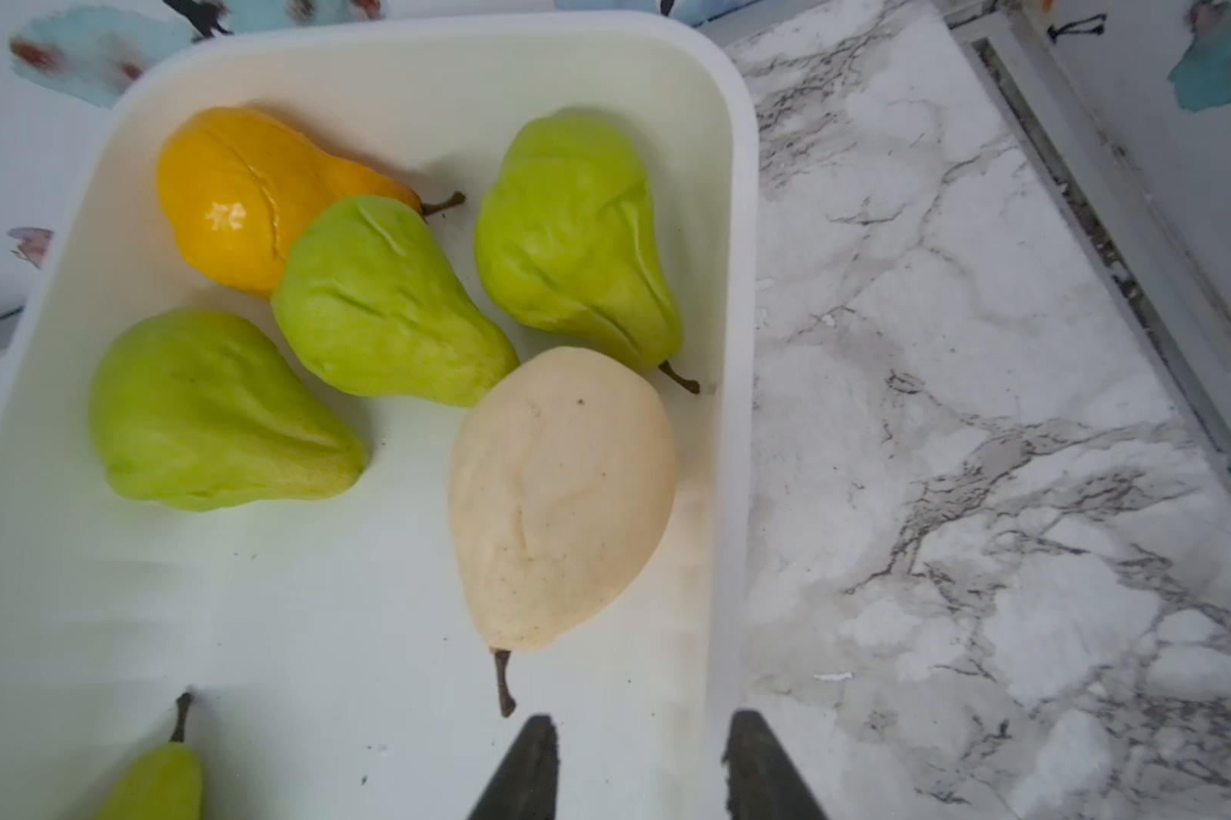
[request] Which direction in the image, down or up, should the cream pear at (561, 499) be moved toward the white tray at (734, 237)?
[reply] up
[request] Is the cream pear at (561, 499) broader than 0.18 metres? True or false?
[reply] false
